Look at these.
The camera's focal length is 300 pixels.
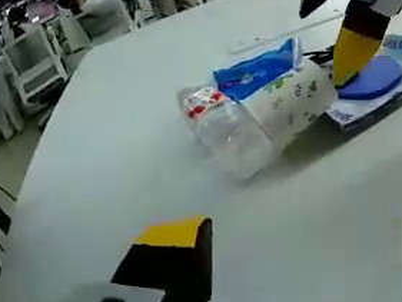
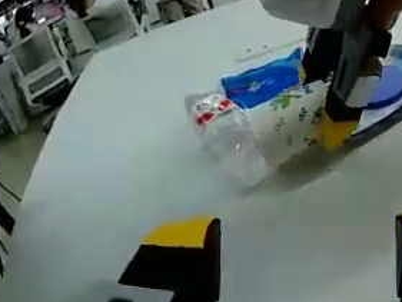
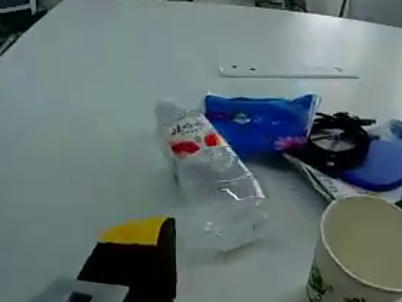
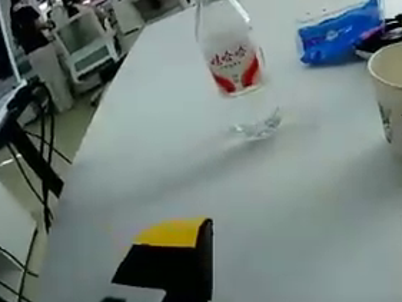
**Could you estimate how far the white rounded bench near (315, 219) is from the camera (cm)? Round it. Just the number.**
22

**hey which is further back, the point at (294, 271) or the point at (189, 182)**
point at (189, 182)

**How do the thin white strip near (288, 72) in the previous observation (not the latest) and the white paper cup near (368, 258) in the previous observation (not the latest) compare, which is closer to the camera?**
white paper cup

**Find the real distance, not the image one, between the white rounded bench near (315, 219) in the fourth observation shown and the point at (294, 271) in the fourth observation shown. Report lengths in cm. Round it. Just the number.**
5

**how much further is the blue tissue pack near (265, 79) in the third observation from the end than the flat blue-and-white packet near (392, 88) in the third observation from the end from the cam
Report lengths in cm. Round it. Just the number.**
9

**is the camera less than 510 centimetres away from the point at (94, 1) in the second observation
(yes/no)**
yes

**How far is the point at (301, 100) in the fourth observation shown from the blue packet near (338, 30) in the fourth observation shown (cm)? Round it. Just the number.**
13

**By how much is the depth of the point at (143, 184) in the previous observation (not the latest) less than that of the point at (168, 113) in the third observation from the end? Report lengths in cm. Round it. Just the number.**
20

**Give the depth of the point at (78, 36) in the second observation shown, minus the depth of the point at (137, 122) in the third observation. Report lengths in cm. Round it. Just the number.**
227

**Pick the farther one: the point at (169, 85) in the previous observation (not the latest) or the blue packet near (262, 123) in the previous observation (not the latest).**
point at (169, 85) in the previous observation (not the latest)

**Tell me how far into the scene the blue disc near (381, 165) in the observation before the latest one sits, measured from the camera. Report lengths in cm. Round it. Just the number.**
30

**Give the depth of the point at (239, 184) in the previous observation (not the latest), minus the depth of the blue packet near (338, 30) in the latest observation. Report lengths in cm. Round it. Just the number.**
-12

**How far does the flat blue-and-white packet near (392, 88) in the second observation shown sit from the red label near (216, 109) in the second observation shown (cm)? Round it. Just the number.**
22

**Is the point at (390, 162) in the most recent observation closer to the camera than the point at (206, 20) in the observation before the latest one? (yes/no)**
yes

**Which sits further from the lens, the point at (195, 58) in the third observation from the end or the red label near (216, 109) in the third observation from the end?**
point at (195, 58) in the third observation from the end

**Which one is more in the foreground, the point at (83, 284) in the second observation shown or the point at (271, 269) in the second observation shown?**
point at (271, 269) in the second observation shown

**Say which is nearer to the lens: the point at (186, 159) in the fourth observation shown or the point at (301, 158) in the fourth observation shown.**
point at (301, 158) in the fourth observation shown

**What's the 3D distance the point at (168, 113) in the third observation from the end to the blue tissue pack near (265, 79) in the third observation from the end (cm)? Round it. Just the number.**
17

